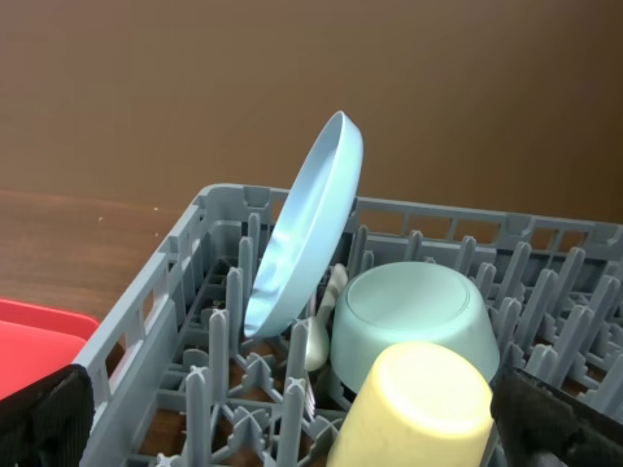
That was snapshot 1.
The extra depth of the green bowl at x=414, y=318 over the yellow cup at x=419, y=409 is 8.5 cm.
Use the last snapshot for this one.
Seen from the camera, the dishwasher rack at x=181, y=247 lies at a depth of 34.2 cm.
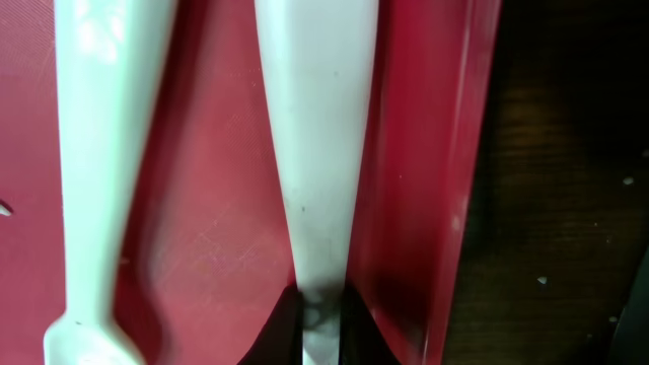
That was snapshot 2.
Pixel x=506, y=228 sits 8.6 cm from the camera.
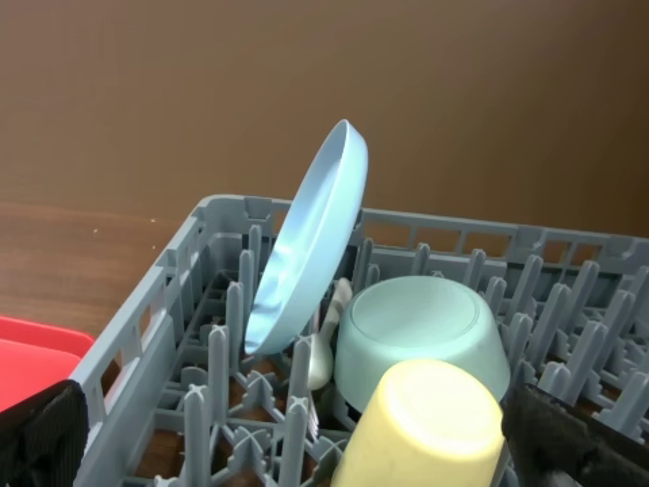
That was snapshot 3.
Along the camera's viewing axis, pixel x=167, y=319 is 31.8 cm out.
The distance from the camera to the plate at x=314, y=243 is 24.2 cm.
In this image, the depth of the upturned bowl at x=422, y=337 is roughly 26.7 cm.
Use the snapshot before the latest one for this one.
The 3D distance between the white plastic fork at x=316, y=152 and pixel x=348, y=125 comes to 0.9 cm.
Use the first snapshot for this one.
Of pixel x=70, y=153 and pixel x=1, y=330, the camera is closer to pixel x=1, y=330.
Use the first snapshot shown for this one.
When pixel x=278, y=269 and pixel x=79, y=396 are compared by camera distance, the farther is pixel x=278, y=269.
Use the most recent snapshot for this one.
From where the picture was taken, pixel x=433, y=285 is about 31.8 cm away.
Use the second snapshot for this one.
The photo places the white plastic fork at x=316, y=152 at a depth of 6.9 cm.
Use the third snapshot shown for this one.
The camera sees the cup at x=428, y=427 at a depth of 18.5 cm.
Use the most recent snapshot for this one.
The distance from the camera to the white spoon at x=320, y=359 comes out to 30.4 cm.
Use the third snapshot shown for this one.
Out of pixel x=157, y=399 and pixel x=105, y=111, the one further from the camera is pixel x=105, y=111.
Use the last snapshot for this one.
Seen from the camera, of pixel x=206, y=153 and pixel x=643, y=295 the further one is pixel x=206, y=153.
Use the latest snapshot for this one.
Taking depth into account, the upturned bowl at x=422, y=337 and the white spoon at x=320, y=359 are 7.5 cm apart.
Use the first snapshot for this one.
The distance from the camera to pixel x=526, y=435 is 8.4 cm.
